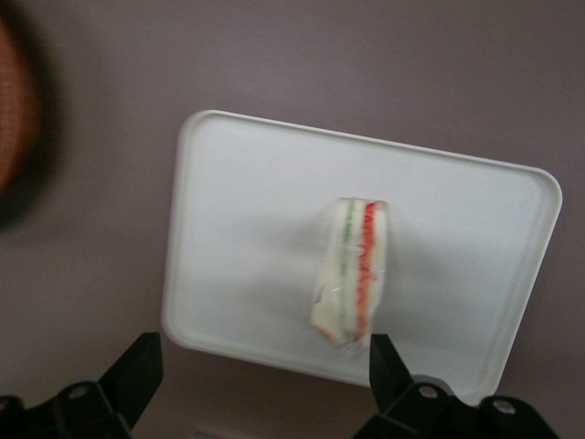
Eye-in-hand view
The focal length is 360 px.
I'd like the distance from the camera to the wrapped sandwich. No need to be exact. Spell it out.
Thirteen inches
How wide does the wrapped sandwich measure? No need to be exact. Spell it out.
Two inches
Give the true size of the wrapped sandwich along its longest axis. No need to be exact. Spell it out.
Six inches
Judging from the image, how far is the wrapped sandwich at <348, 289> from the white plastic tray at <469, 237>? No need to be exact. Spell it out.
Five inches
